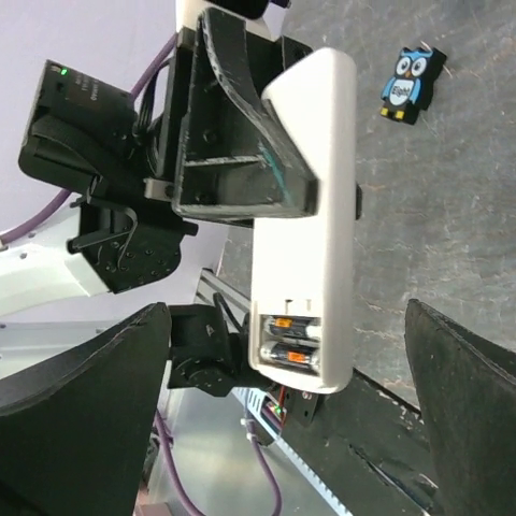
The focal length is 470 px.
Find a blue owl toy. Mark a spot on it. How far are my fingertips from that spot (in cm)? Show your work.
Where the fingertips would meet: at (285, 313), depth: about 14.9 cm
Blue owl toy: at (407, 94), depth: about 44.3 cm
Ahead = object depth - fingertip depth = 44.3 - 14.9 = 29.4 cm
Right of the fingertips: about 11.4 cm
Down from the fingertips: about -17.5 cm
Distance = sqrt(ahead^2 + right^2 + down^2) = sqrt(29.4^2 + 11.4^2 + (-17.5)^2) = 36.1 cm
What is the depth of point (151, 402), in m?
0.128
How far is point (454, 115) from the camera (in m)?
0.415
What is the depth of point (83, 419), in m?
0.087
